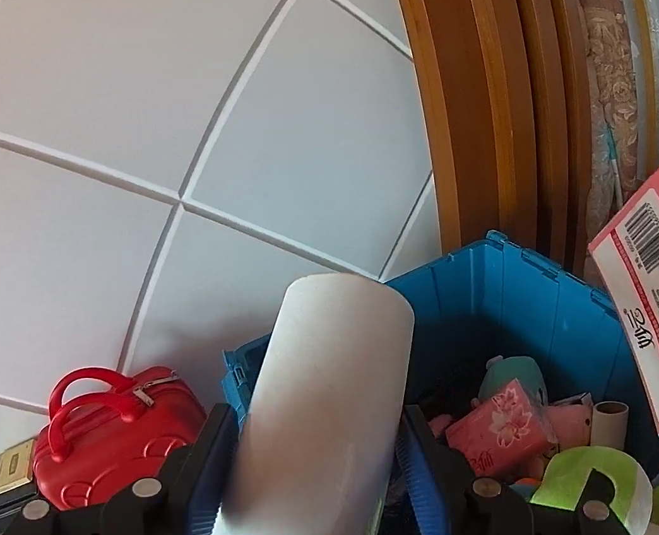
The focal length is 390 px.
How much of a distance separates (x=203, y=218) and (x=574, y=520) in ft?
1.912

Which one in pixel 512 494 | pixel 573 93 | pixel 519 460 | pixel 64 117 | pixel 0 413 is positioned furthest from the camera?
pixel 573 93

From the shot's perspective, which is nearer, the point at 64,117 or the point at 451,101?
the point at 64,117

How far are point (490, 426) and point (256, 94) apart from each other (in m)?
0.550

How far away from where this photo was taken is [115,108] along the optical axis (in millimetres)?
449

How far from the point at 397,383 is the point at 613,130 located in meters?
1.145

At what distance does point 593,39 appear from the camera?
728mm

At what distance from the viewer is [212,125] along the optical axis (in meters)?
0.528

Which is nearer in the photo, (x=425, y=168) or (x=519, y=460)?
(x=519, y=460)

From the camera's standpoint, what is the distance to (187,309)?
603 mm

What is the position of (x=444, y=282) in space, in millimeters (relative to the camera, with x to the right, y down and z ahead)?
(158, 18, 518)

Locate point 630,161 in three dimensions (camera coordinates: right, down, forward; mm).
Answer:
(888, -344, 865)

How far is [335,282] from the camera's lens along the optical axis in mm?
115

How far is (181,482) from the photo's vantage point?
0.071 m

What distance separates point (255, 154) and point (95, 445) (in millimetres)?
489

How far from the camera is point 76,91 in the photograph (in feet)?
1.348

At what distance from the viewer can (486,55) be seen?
22.52 inches

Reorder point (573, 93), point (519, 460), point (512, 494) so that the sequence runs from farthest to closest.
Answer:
point (573, 93), point (519, 460), point (512, 494)

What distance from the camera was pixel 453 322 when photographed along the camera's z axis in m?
0.544

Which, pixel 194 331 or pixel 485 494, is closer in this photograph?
pixel 485 494

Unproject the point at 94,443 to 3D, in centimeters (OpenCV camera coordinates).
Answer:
(-32.2, 23.3, 42.0)

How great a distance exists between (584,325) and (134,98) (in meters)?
0.649

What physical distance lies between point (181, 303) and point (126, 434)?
0.757ft
